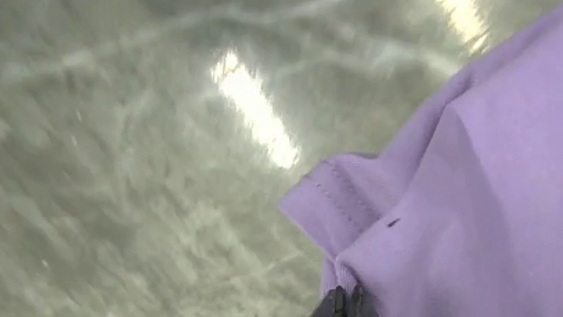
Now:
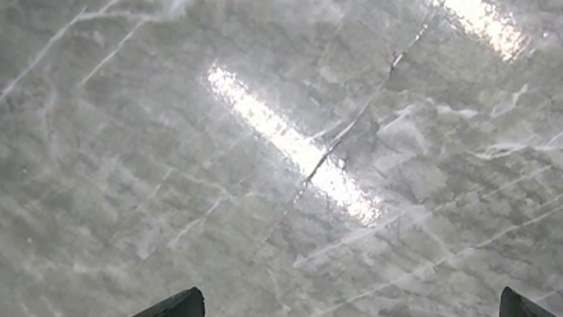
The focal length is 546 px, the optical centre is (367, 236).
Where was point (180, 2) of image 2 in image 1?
[390, 58]
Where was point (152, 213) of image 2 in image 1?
[250, 294]
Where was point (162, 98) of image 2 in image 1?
[317, 166]
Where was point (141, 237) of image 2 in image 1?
[223, 316]
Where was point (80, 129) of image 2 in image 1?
[177, 156]
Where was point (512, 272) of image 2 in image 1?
out of view
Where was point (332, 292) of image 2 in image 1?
out of view
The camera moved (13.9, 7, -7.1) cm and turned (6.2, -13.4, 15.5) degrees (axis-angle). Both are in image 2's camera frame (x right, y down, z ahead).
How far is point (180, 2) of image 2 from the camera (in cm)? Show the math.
In image 1: (390, 58)
Lens distortion: small
With the camera's turn undone = (390, 58) rotated by (-6.2, 13.4, -15.5) degrees = (476, 100)
Disparity in x = 476 − 180 = 296 px
Pixels from centre = 476 − 367 = 109 px
Depth = (focal length × move right − pixels from centre × move ahead) / disparity = (546 × 13.9 − 109 × (-7.1)) / 296 = (7589.4 − (-773.9)) / 296 = 8363.3 / 296 = 28.3 cm
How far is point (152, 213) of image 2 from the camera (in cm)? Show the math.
In image 1: (250, 294)
Lens distortion: small
With the camera's turn undone = (250, 294) rotated by (-6.2, 13.4, -15.5) degrees = (405, 365)
Disparity in x = 405 − 152 = 253 px
Pixels from centre = 405 − 367 = 38 px
Depth = (focal length × move right − pixels from centre × move ahead) / disparity = (546 × 13.9 − 38 × (-7.1)) / 253 = (7589.4 − (-269.8)) / 253 = 7859.2 / 253 = 31.1 cm
